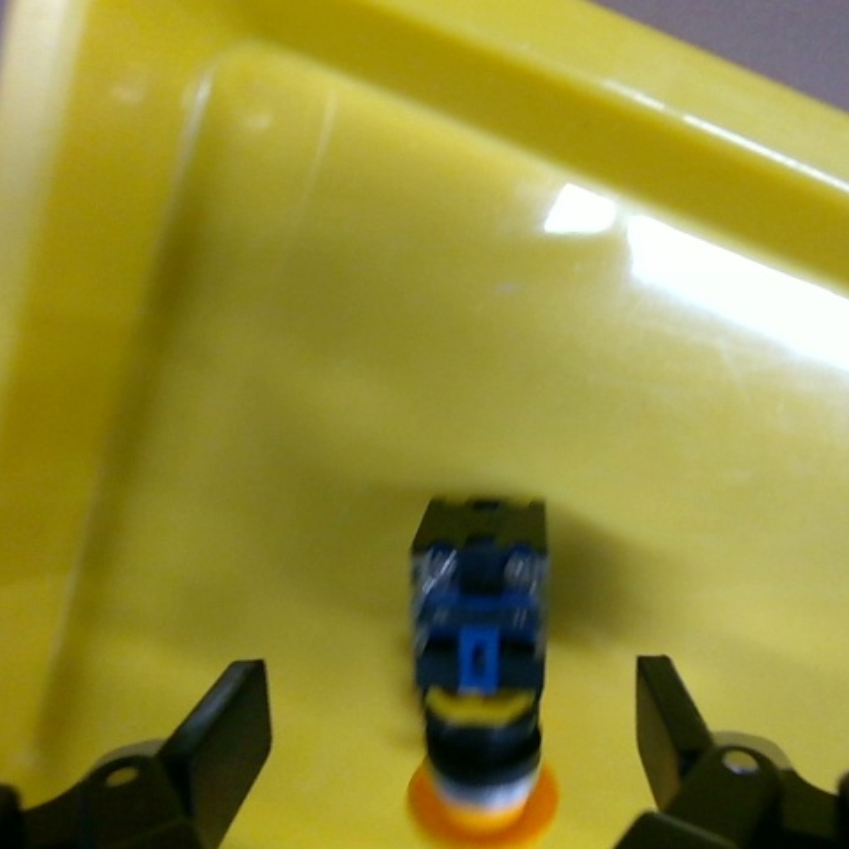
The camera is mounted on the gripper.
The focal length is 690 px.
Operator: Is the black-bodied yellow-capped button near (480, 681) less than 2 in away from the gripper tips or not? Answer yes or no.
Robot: yes
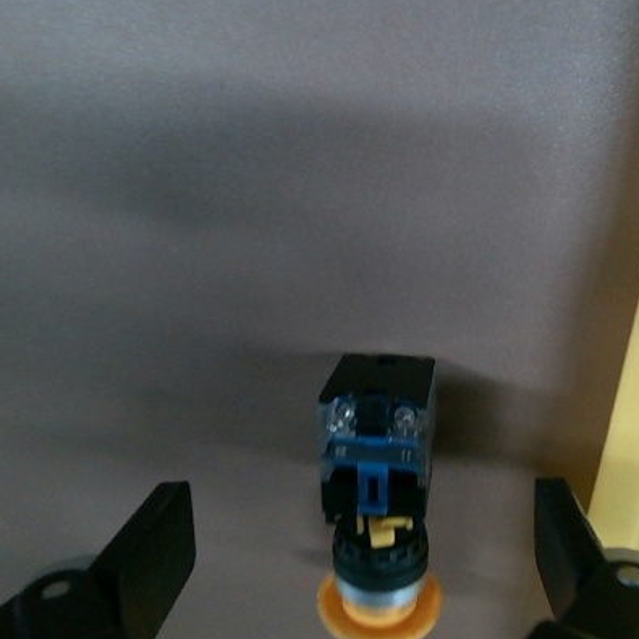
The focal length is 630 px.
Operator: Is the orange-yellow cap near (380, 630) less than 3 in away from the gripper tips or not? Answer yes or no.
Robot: yes
